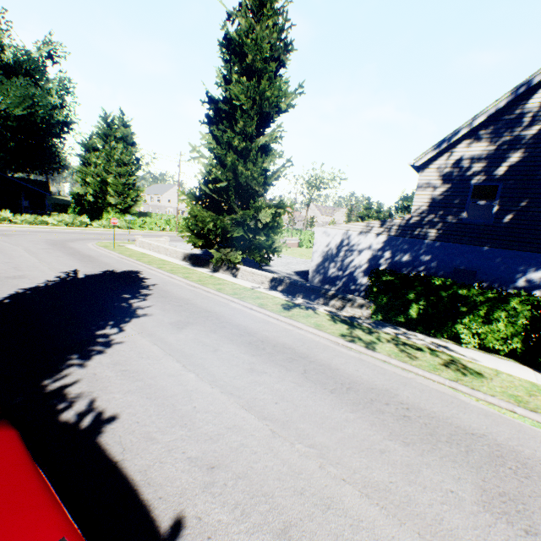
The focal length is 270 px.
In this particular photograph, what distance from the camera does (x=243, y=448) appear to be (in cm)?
426

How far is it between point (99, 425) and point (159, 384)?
1.30 metres

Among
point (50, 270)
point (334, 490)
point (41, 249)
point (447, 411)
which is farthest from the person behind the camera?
point (41, 249)

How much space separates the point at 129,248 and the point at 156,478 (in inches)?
818

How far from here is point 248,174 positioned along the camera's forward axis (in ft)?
46.2

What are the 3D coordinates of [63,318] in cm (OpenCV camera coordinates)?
(-618, 143, 809)

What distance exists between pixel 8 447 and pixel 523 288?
14.7 meters

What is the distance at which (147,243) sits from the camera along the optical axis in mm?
21922

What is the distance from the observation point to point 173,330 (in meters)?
8.16

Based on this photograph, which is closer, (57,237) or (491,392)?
(491,392)

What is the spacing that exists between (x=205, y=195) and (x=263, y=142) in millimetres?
4424

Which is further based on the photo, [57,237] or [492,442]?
[57,237]

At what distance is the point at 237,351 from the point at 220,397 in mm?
1979

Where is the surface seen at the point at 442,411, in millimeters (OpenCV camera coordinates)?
(3679, 3010, 5785)

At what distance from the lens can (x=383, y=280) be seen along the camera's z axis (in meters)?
10.9

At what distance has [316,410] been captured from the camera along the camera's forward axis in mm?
5336

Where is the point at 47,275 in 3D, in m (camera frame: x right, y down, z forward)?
(-9.98, 0.25, 12.12)

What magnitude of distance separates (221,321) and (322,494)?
20.4ft

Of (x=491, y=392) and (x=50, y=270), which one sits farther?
(x=50, y=270)

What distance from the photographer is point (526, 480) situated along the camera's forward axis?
4.28m

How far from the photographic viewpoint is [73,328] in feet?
24.7

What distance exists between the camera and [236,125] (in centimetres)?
1477

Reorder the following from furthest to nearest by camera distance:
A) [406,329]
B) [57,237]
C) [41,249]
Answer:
[57,237]
[41,249]
[406,329]
